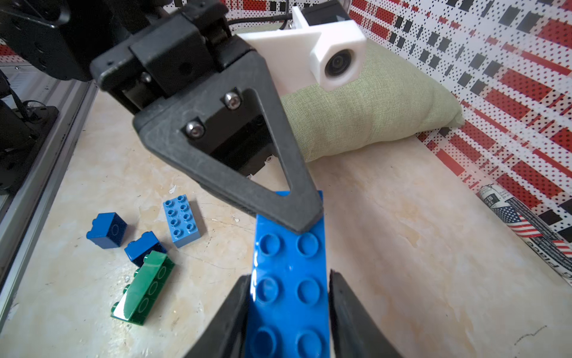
**Question:** What length does the light blue brick at (183,220) have, in millimetres?
**Answer:** 68 millimetres

**Question:** how far apart the light blue brick at (183,220) and the green brick at (144,291)
In millimetres, please.
**Answer:** 87 millimetres

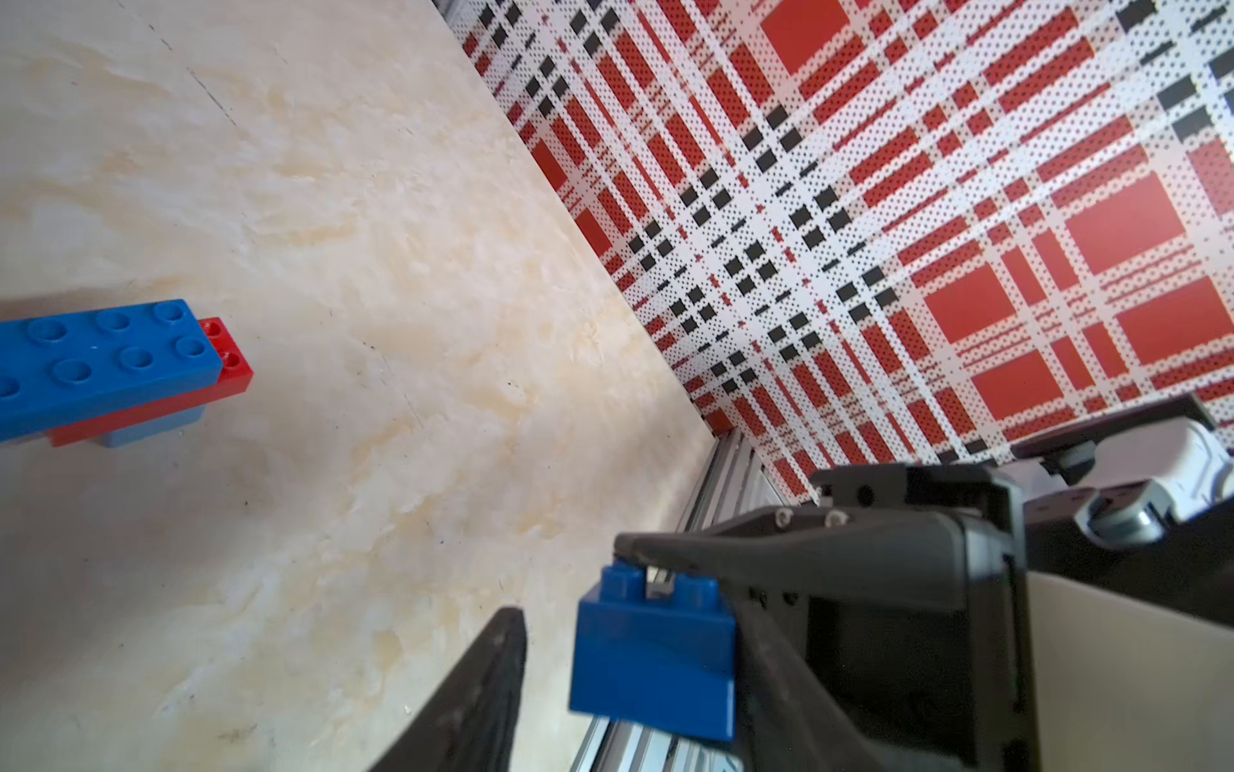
**Question:** What length does the small dark-blue brick have, in millimetres?
**Answer:** 32 millimetres

